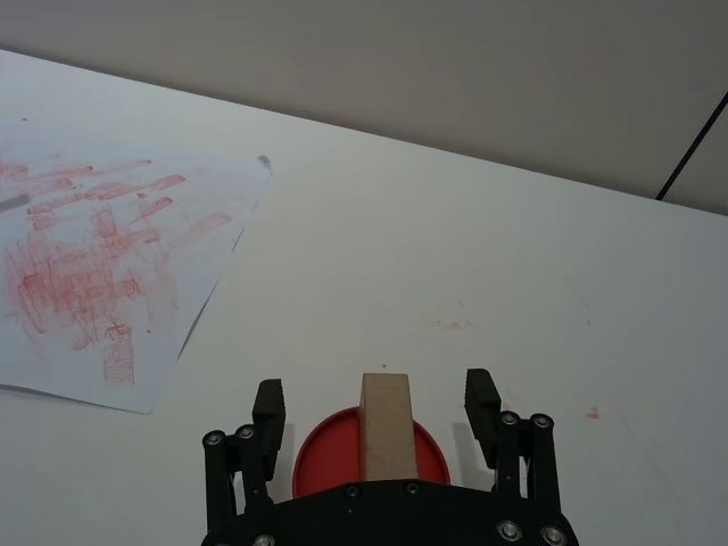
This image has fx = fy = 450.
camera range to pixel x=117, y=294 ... 0.246 meters
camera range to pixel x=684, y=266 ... 0.311 meters
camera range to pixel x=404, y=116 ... 0.376 meters
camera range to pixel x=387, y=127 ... 0.389 meters
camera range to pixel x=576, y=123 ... 0.340 meters
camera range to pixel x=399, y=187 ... 0.343 meters
